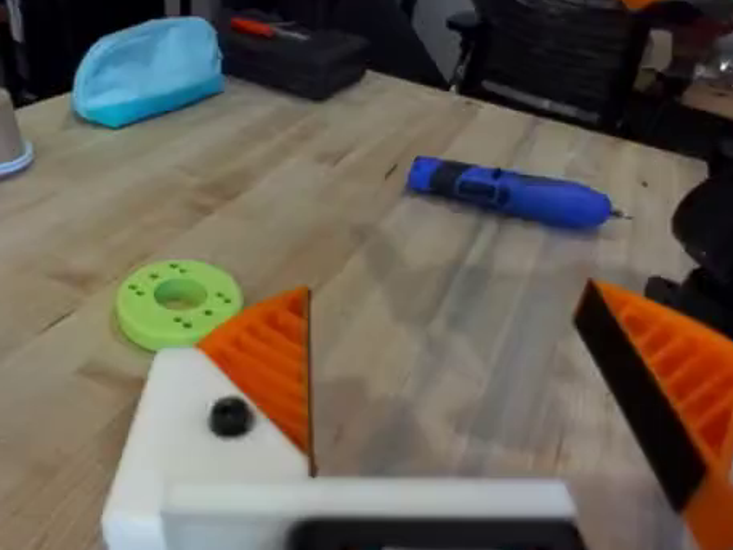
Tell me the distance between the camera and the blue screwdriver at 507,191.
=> Approximately 0.612 m.
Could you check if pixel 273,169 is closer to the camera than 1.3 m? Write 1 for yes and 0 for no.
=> 1
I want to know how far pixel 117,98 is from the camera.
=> The depth is 0.643 m.
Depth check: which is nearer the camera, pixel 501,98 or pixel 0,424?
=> Going with pixel 0,424.
